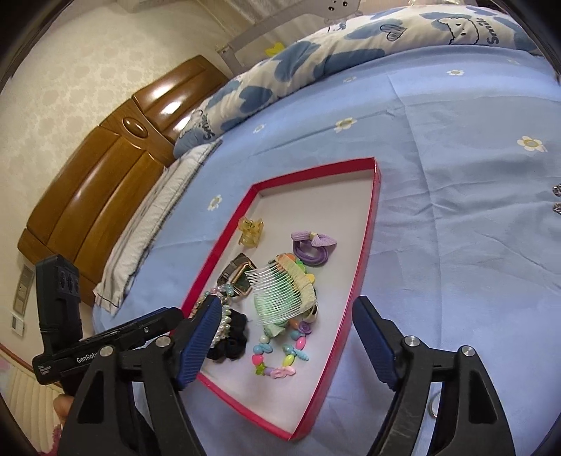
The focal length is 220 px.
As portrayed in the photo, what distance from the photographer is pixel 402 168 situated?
223 mm

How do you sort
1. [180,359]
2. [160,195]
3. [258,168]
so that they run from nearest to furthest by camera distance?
[180,359]
[258,168]
[160,195]

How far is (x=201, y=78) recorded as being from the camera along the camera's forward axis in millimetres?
1157

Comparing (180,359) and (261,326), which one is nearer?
(180,359)

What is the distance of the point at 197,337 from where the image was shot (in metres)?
0.08

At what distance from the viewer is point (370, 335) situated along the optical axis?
0.09 meters

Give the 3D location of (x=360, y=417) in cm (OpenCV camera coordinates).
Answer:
(5.3, 12.5, 10.8)

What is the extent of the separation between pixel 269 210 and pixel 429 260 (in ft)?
0.76

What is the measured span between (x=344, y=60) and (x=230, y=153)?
0.51 m

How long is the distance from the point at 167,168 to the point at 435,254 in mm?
1223

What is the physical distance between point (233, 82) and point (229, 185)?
0.72 metres

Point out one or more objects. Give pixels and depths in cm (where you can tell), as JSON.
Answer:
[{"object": "comb", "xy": [280, 291], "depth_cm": 18.9}, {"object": "wooden headboard", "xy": [105, 168]}, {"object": "pastel bead bracelet", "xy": [280, 354]}]

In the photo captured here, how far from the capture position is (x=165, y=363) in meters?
0.06

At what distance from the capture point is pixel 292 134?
0.45 m

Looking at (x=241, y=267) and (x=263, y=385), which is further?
(x=241, y=267)

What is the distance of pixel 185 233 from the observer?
1.523 feet

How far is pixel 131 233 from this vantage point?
61.9 centimetres

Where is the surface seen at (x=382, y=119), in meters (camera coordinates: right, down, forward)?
(0.163, -0.204, 0.296)
